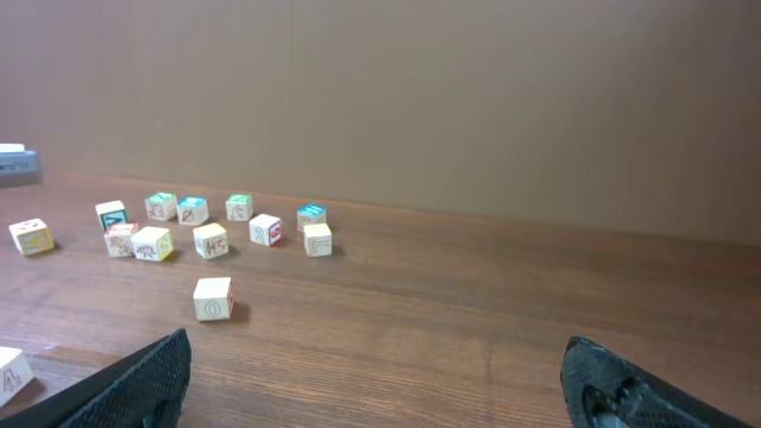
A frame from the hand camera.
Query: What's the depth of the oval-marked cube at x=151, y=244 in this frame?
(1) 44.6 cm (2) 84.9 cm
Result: (1)
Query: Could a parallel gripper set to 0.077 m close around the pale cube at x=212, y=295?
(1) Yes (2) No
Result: (1)
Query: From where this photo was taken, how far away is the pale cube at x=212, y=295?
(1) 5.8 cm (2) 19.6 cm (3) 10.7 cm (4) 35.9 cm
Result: (4)
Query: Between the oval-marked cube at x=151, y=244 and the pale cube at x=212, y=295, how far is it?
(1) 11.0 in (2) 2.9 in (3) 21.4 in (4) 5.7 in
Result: (4)
